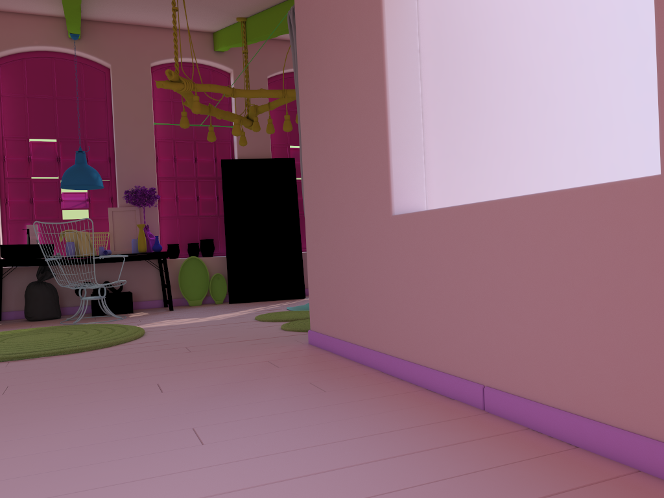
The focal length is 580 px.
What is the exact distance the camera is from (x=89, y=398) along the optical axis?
3134 millimetres

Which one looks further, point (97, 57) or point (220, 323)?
point (97, 57)

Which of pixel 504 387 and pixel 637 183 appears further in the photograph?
pixel 504 387

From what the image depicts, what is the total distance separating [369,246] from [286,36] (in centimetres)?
622

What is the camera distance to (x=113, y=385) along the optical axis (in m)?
3.43

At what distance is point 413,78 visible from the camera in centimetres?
333

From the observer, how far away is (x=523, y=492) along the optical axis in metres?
1.71

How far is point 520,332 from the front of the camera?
2335 mm

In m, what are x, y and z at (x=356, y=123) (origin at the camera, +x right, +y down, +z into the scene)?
(0.15, -0.83, 3.63)

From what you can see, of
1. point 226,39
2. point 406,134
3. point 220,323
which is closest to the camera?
point 406,134

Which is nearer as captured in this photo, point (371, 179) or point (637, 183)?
point (637, 183)

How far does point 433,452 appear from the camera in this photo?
6.82ft

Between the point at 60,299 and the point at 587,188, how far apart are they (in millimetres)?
7598

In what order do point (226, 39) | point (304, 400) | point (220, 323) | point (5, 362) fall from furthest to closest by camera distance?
point (226, 39) → point (220, 323) → point (5, 362) → point (304, 400)

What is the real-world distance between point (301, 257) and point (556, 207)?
22.4ft

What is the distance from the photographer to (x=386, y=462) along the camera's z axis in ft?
6.58

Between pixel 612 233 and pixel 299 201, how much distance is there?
7833 millimetres

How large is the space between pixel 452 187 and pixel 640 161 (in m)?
1.64

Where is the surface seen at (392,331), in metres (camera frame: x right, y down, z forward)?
(0.35, 0.44, 3.32)

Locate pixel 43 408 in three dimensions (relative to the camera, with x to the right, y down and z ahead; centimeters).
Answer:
(-149, 79, 297)

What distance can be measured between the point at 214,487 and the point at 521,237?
4.82 feet

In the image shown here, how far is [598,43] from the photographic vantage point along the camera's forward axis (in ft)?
13.1

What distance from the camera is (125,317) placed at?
23.6 ft
